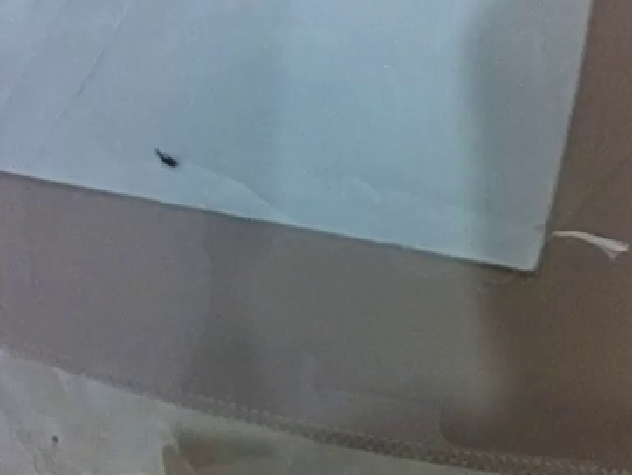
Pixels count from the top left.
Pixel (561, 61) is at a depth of 0.072 metres.
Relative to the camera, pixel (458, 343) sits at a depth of 0.087 metres.
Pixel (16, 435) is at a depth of 0.119 metres.
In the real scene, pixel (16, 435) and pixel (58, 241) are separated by 0.053 metres, point to point.
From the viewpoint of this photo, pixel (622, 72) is 0.070 metres away.
